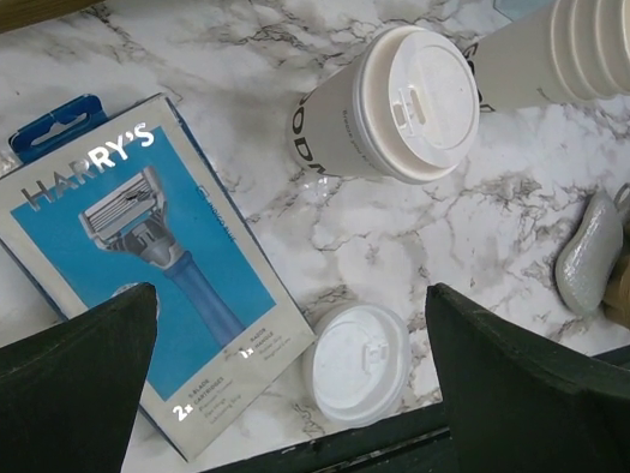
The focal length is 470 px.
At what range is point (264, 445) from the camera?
0.34 meters

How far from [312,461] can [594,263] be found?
0.41 meters

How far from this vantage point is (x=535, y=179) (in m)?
0.52

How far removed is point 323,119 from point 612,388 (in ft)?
0.81

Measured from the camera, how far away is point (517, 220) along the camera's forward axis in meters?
0.50

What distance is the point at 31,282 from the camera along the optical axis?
0.857 feet

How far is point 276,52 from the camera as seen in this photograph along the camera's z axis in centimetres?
34.3

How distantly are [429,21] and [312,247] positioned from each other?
0.790ft

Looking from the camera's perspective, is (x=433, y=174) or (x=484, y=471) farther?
(x=433, y=174)

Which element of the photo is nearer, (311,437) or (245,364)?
(245,364)

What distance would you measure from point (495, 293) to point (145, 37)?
392mm

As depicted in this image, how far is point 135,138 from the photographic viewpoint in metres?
0.26

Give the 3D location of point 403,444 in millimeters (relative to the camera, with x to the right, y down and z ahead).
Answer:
(81, 189, 427)

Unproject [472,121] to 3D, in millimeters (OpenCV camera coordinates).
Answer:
(95, -69, 284)

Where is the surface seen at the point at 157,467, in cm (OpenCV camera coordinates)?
(-10.1, 14.9, 30.0)

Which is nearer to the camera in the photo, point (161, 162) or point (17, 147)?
point (17, 147)

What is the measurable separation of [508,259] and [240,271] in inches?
12.50

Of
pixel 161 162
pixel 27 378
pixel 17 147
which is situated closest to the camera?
pixel 27 378

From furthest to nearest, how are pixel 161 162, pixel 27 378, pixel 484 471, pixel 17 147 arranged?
1. pixel 161 162
2. pixel 17 147
3. pixel 484 471
4. pixel 27 378

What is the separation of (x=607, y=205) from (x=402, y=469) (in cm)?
40.5

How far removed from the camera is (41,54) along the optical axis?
0.26 m

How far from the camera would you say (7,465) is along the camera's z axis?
0.07 metres

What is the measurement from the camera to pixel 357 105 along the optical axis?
0.25 meters
